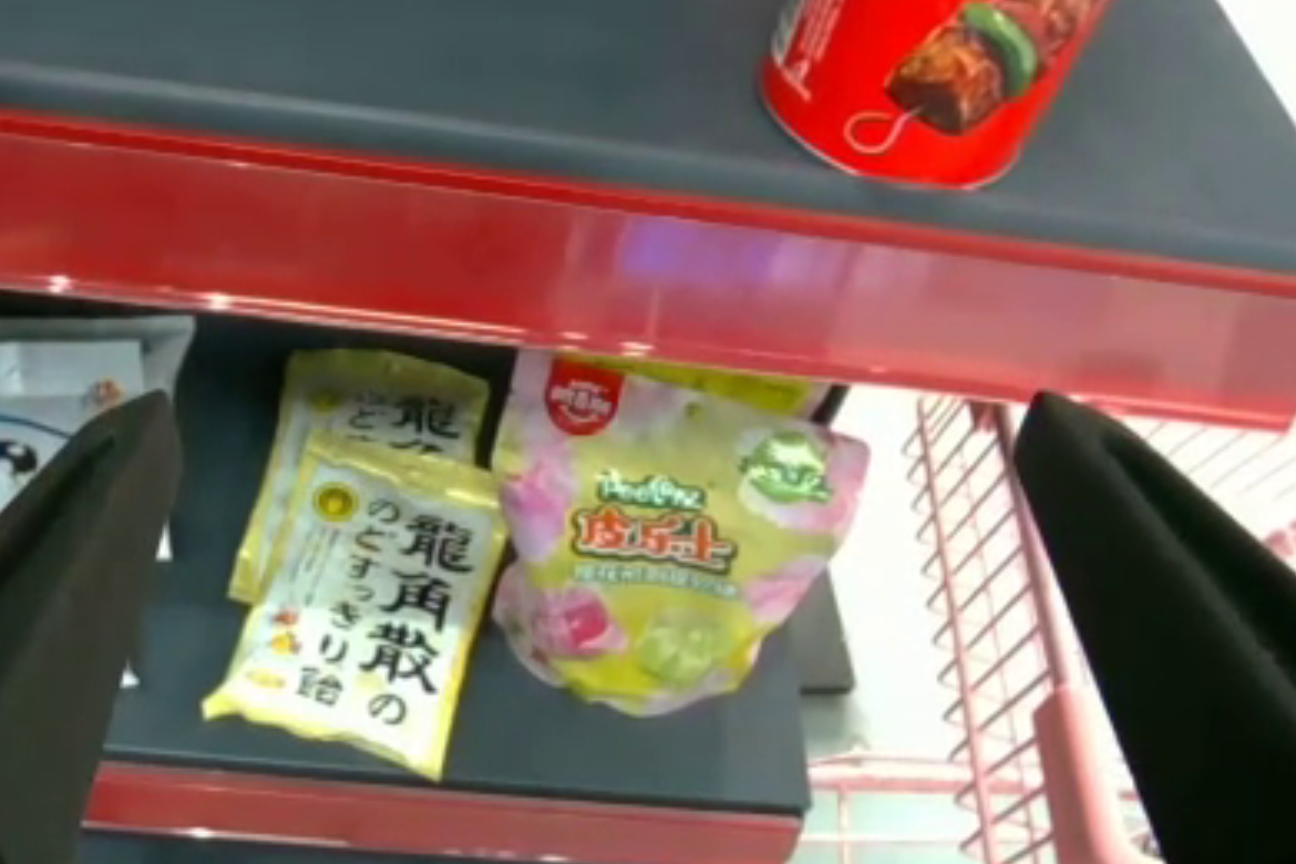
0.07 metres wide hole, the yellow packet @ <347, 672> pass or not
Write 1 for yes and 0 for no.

0

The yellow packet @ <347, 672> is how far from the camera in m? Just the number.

0.591

